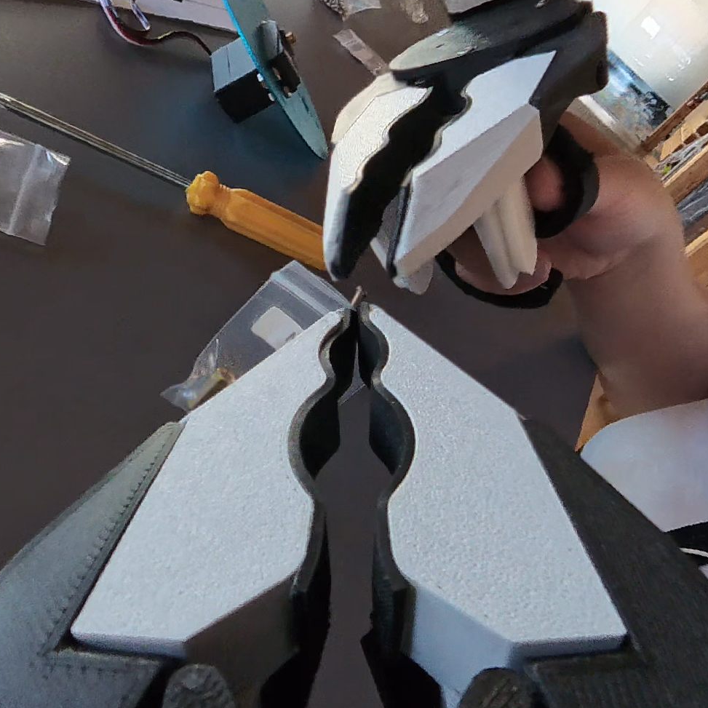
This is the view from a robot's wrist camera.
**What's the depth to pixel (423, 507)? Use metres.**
0.080 m

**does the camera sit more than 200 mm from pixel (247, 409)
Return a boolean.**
False

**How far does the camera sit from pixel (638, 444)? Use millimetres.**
284 mm

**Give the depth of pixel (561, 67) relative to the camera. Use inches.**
6.9 in

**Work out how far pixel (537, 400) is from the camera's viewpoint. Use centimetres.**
30.6 cm

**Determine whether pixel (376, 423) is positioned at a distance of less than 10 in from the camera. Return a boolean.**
True

